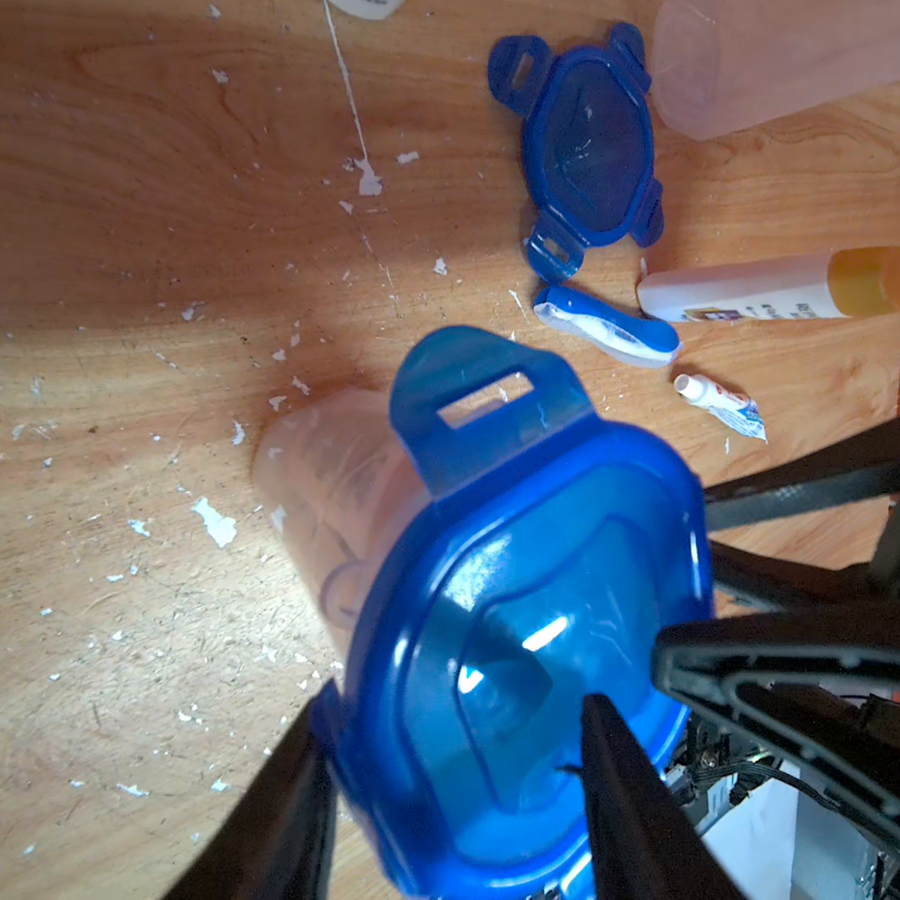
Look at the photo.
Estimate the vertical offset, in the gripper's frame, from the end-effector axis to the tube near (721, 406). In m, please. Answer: down 0.042
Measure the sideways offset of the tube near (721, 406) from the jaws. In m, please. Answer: right 0.165
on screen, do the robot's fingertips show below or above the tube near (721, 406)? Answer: Below
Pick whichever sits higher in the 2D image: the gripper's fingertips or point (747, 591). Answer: Point (747, 591)
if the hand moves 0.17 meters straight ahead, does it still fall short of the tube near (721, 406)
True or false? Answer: True
